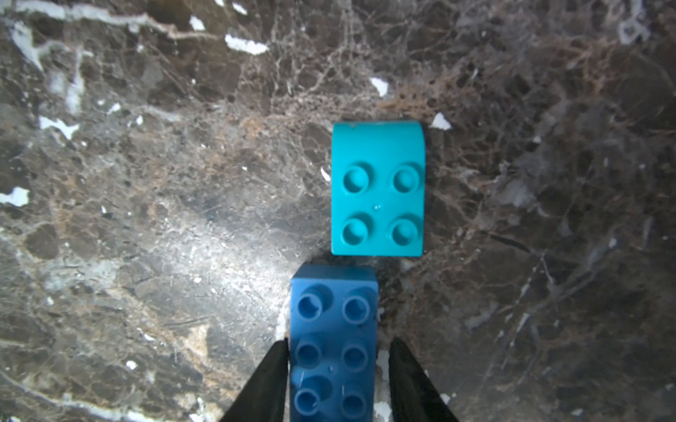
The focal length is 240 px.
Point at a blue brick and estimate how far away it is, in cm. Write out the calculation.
Pixel: (334, 293)
Edges: (290, 342), (375, 346)
Size in the image = sqrt((375 - 290)^2 + (346 - 342)^2) = 85 px
True size: about 3.1 cm
Depth = focal length * true size / size in the image = 240 * 3.1 / 85 = 8.8 cm
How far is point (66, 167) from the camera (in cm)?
10.8
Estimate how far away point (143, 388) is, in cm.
11.4
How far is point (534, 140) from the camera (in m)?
0.095
